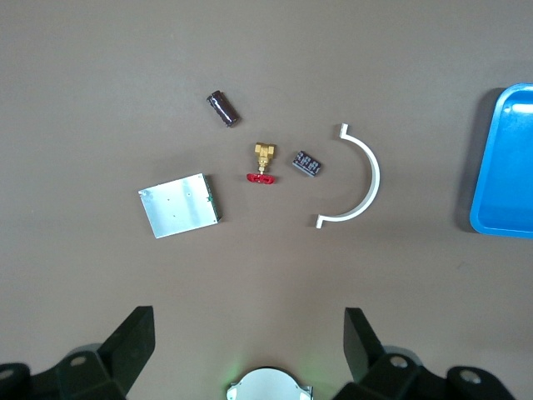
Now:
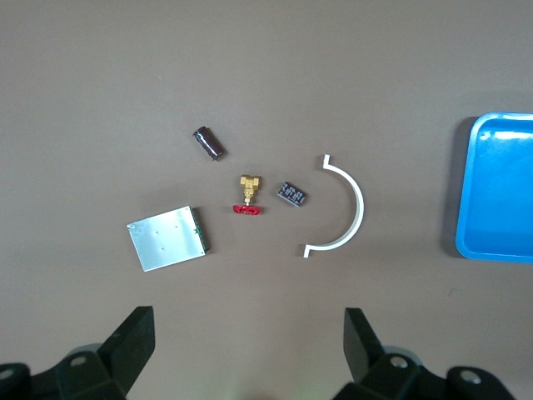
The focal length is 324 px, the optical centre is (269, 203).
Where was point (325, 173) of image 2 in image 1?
[342, 143]
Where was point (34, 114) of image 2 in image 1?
[39, 73]
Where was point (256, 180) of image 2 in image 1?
[271, 148]
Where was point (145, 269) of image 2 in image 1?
[157, 236]
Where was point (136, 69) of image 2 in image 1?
[146, 26]
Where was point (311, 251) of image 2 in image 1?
[324, 222]
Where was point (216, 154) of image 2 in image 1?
[230, 120]
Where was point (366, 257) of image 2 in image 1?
[378, 229]
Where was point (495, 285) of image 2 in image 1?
[504, 260]
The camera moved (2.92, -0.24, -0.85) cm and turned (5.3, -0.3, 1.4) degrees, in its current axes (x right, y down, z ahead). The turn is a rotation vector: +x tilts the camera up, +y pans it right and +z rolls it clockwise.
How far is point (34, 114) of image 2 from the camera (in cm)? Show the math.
Match in image 1: (39, 73)
Lens distortion: small
With the camera's turn undone = (39, 73) rotated by (-5.3, 0.3, -1.4) degrees = (46, 112)
Parallax in x = 46 − 34 = 12 px
Pixels from centre = 46 − 269 = -223 px
Depth = (focal length × move right − pixels from centre × move ahead) / parallax = (324 × 2.92 − (-223) × (-0.85)) / 12 = (946.08 − 189.55) / 12 = 756.53 / 12 = 63.0 cm
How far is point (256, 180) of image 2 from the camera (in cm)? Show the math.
Match in image 1: (271, 148)
Lens distortion: small
With the camera's turn undone = (271, 148) rotated by (-5.3, 0.3, -1.4) degrees = (272, 178)
Parallax in x = 272 − 256 = 16 px
Pixels from centre = 272 − 269 = 3 px
Depth = (focal length × move right − pixels from centre × move ahead) / parallax = (324 × 2.92 − 3 × (-0.85)) / 16 = (946.08 − (-2.55)) / 16 = 948.63 / 16 = 59.3 cm
